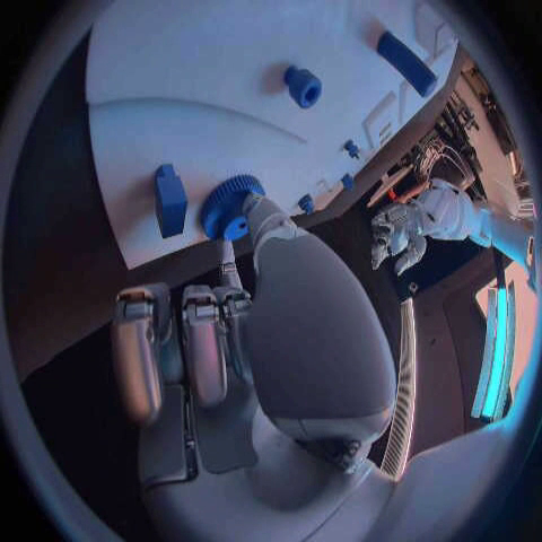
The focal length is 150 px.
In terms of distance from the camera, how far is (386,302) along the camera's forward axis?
62.54 inches

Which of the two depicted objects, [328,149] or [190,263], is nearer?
[328,149]

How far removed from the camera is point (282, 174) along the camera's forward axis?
0.143 metres

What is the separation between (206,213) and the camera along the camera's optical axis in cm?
11.5

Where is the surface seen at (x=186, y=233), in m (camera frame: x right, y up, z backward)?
(-0.074, 0.029, -0.130)

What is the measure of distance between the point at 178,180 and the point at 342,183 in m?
0.287

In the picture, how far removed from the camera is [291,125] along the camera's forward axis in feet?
0.294

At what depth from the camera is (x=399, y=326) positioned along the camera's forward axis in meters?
1.658

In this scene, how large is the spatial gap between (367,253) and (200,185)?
199.0 centimetres

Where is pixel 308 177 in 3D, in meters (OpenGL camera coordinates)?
(0.054, 0.097, -0.181)

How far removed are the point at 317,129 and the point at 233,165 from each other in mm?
78

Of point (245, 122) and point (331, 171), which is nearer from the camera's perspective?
point (245, 122)

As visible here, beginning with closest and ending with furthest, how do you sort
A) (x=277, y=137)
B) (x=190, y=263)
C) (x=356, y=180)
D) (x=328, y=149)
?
(x=277, y=137) < (x=328, y=149) < (x=190, y=263) < (x=356, y=180)

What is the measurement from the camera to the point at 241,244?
0.253m

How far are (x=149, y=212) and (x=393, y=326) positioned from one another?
2.322 metres

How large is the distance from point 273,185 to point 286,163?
27mm

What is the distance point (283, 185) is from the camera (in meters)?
0.164

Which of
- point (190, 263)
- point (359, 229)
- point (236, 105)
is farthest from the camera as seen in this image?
point (359, 229)

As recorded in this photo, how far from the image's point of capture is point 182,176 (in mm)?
77

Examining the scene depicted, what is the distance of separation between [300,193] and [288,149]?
4.03 inches

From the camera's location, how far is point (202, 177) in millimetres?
89

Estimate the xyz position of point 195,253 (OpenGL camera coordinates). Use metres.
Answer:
(-0.088, 0.018, -0.179)

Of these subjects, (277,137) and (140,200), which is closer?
(140,200)
